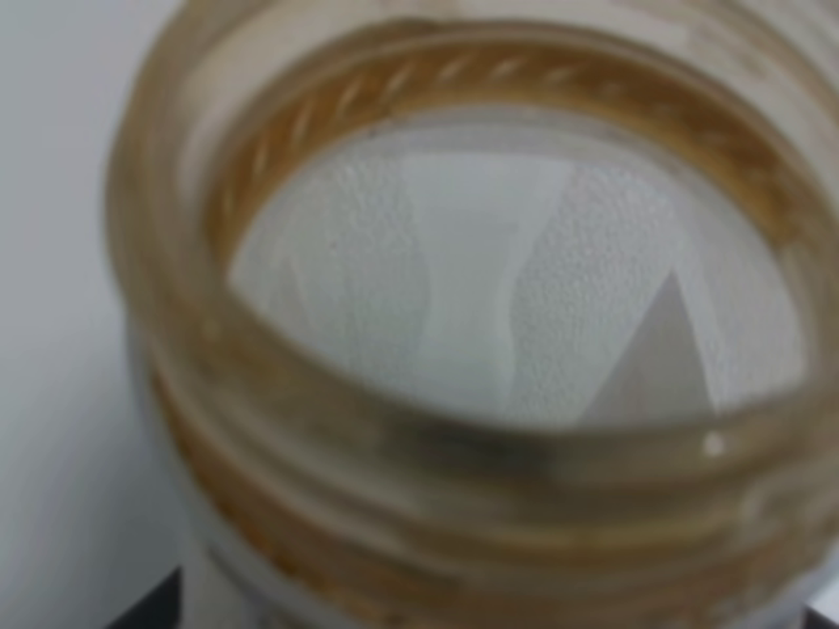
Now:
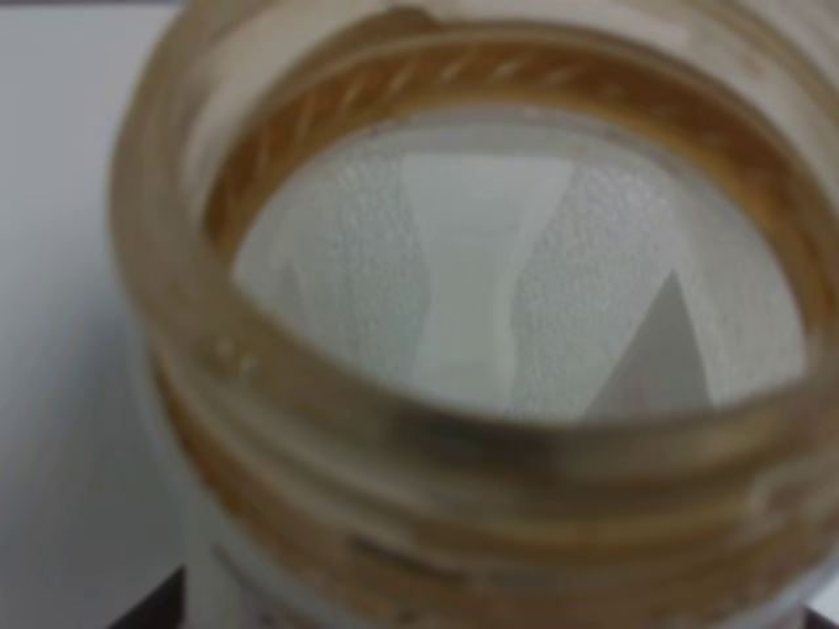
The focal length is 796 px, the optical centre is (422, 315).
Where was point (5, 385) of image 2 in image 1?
out of view
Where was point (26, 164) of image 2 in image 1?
out of view
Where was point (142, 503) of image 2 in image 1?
out of view
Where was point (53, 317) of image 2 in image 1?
out of view
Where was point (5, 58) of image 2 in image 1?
out of view
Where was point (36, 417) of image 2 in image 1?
out of view
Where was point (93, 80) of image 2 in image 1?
out of view
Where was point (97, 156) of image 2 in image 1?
out of view
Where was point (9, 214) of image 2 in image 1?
out of view
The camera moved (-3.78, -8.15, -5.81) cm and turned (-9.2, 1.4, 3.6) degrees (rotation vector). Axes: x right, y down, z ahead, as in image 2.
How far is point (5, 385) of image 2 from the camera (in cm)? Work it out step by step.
In image 1: out of view, so can't triangulate
Depth ≈ 26.6 cm
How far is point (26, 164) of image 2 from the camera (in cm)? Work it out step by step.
In image 1: out of view, so can't triangulate
Depth ≈ 30.6 cm
